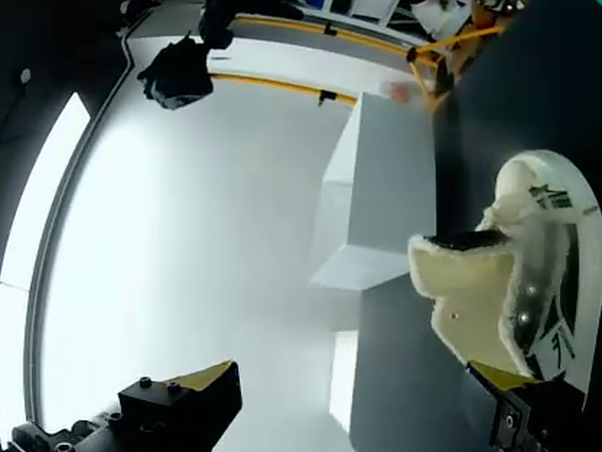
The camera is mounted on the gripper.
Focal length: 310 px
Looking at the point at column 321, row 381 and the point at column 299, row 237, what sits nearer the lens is the point at column 321, row 381.
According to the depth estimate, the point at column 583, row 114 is 0.17 m from the camera.
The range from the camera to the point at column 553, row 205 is 0.16 m.
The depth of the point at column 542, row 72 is 0.23 m.
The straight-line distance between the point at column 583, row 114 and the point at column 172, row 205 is 1.78 m.
